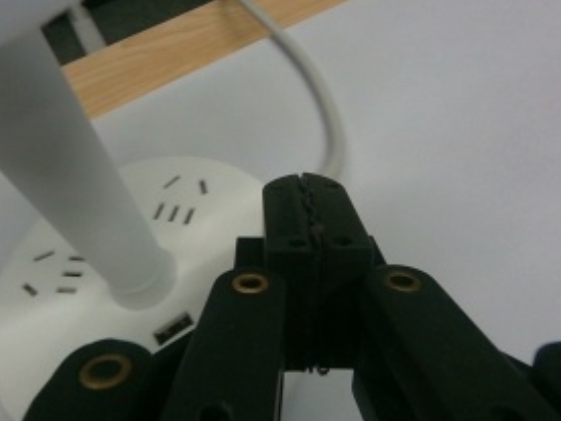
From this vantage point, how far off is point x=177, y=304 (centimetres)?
14.9 centimetres from the camera.
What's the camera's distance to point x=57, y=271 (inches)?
The camera is 6.3 inches from point x=57, y=271.
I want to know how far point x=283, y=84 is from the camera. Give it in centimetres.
25.1 centimetres from the camera.
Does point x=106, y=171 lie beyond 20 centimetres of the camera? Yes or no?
no
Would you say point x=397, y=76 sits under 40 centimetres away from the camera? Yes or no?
yes
